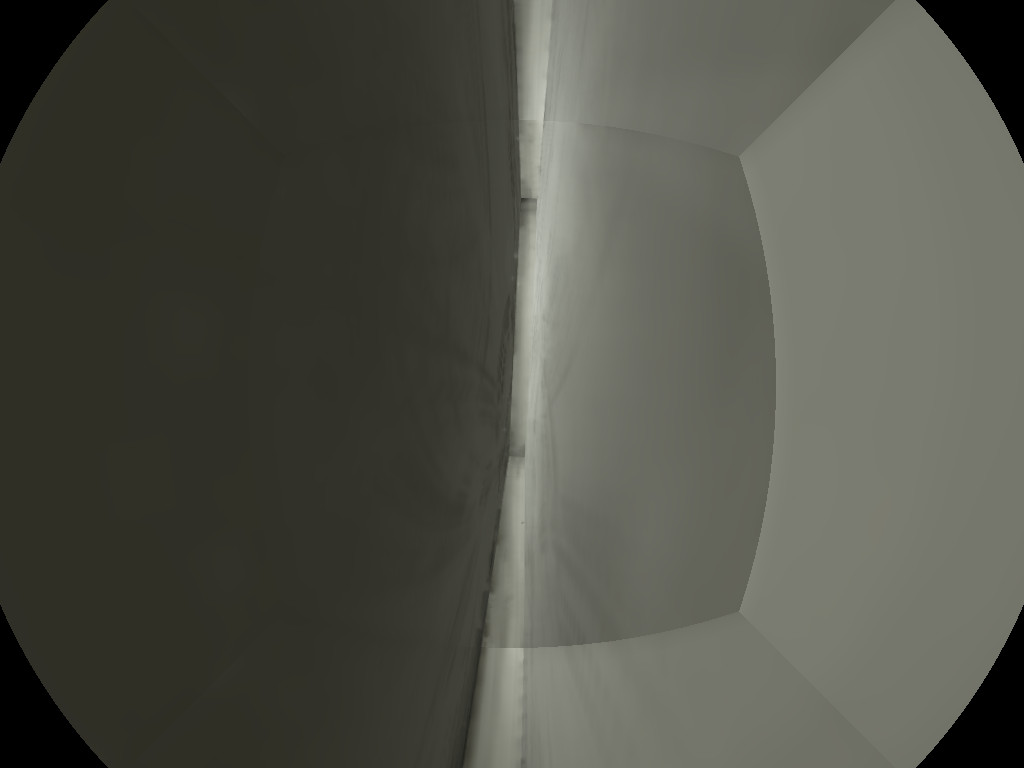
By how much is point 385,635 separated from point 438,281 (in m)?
0.341

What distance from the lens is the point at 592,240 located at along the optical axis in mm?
312

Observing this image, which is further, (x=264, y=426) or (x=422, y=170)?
(x=422, y=170)

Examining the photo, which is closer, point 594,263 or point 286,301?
point 286,301

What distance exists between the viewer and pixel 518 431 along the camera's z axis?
327.4 cm

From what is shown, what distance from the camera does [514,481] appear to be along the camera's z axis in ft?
8.805

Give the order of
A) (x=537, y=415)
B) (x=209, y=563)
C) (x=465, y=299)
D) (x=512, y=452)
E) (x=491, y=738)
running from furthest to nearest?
(x=512, y=452)
(x=537, y=415)
(x=491, y=738)
(x=465, y=299)
(x=209, y=563)

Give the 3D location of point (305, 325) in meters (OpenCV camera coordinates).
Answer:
(-0.090, -0.026, 0.126)

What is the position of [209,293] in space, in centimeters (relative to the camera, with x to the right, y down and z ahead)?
(-9.2, -2.7, 7.0)

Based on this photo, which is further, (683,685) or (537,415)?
(537,415)

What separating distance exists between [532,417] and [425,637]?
1.517 m

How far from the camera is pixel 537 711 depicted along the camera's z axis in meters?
0.403

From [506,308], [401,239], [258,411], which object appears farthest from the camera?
[506,308]

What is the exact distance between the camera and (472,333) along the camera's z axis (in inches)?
23.87

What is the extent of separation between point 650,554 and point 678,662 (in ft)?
0.183

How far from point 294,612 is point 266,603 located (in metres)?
0.022

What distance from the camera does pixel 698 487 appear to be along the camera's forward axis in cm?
10.2

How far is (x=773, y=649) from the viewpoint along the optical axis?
44 millimetres

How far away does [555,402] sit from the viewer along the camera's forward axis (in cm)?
62.8

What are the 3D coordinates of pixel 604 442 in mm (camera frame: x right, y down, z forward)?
(70, 44, 244)

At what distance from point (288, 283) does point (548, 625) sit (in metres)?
0.557

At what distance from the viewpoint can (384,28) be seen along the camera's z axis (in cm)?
11.4

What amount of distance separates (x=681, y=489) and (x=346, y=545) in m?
0.176
